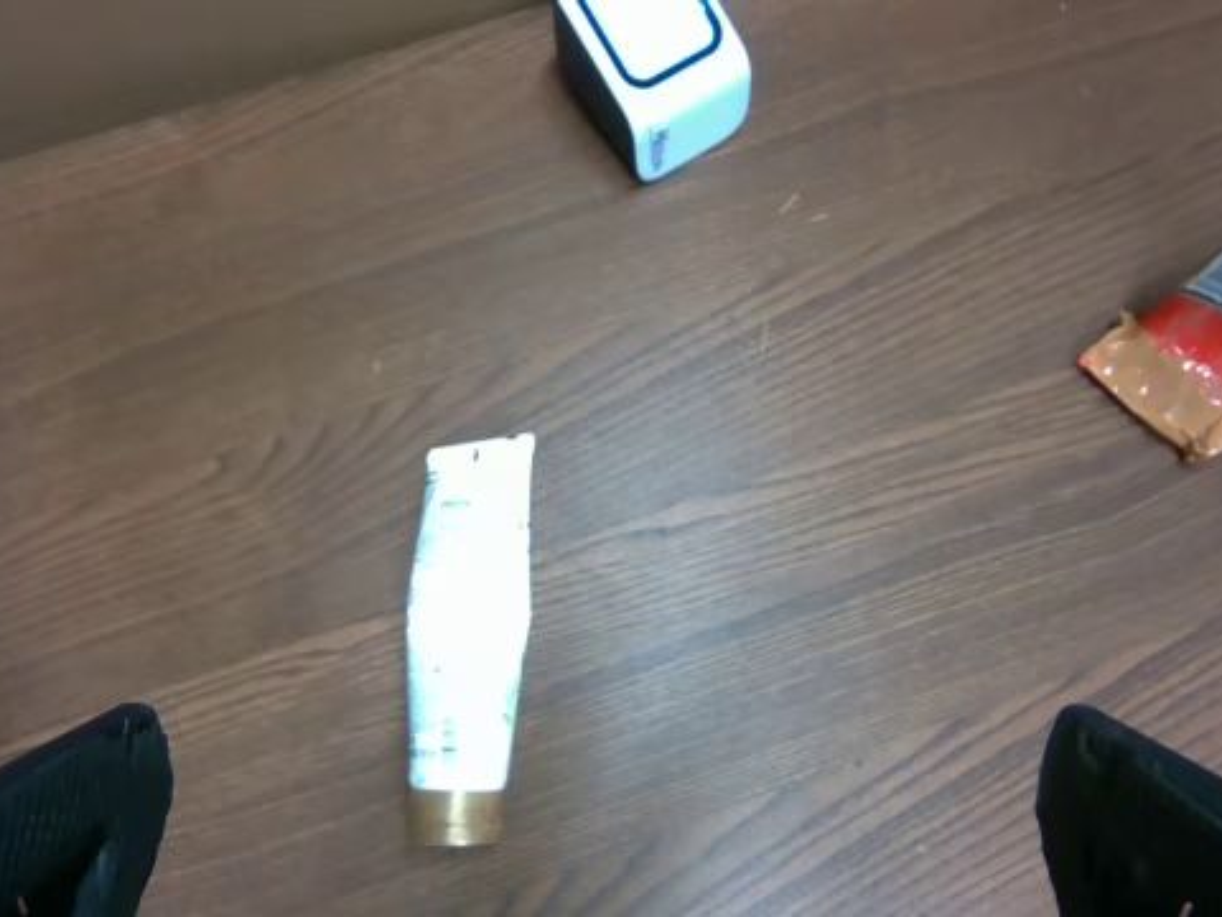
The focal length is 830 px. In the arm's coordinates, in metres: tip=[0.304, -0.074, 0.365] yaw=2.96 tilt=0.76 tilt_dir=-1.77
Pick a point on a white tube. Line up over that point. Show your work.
White tube: at (472, 561)
Where the gripper would land: (578, 726)
Gap right in the picture ≈ -0.058 m
Gap up in the picture ≈ 0.085 m
Picture right, in the arm's axes = (cos(yaw), sin(yaw)) = (cos(2.96), sin(2.96)) = (-0.984, 0.181)
Picture up, in the arm's axes = (-sin(yaw), cos(yaw)) = (-0.181, -0.984)
Move = gap right × picture right + gap up × picture up = -0.058 × (-0.984, 0.181) + 0.085 × (-0.181, -0.984) = (0.042, -0.094) m
New position = tip + move = (0.304, -0.074) + (0.042, -0.094) = (0.346, -0.168) m
Length of the move = √(0.042² + (-0.094)²) = 0.103 m
Already lined up (within 0.02 m)? 0.103 ≥ 0.02, so no
